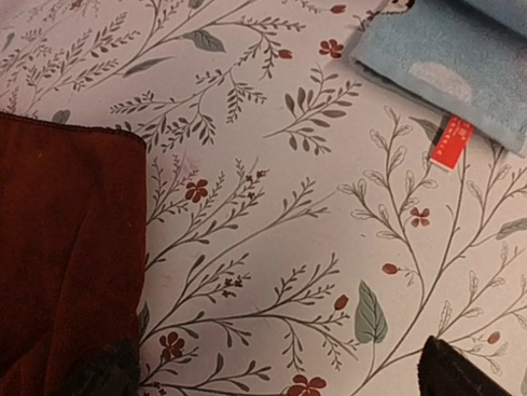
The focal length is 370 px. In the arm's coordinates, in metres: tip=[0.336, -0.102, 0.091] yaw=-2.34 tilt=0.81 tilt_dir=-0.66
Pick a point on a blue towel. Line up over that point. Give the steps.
Blue towel: pixel (459, 39)
Spot straight below the gripper: (299, 338)
Offset right in the image ~ 0.112 m
Offset up in the image ~ 0.175 m
Image right, in the arm's axes = (cos(yaw), sin(yaw)) = (cos(-2.34), sin(-2.34)) = (-0.696, -0.718)
Image up, in the arm's axes = (-sin(yaw), cos(yaw)) = (0.718, -0.696)
Move = offset right * image right + offset up * image up = 0.112 * (-0.696, -0.718) + 0.175 * (0.718, -0.696) = (0.048, -0.202) m
Target = tip + move = (0.336, -0.102) + (0.048, -0.202) = (0.384, -0.304) m
Distance to move = sqrt(0.048**2 + (-0.202)**2) = 0.208 m
Lined up before moving (within 0.02 m)? 0.208 >= 0.02, so no
